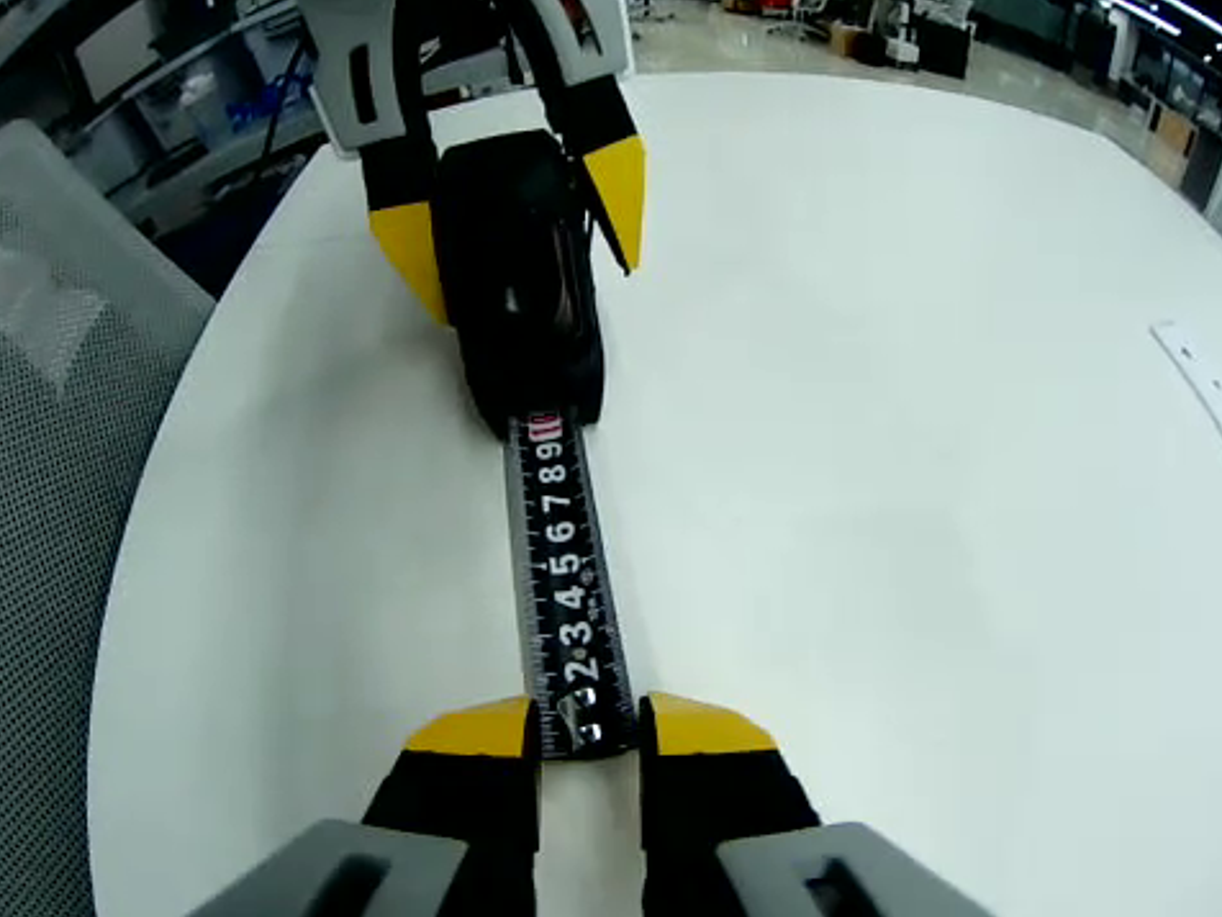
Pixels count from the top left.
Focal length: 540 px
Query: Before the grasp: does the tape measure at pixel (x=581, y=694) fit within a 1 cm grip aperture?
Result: no
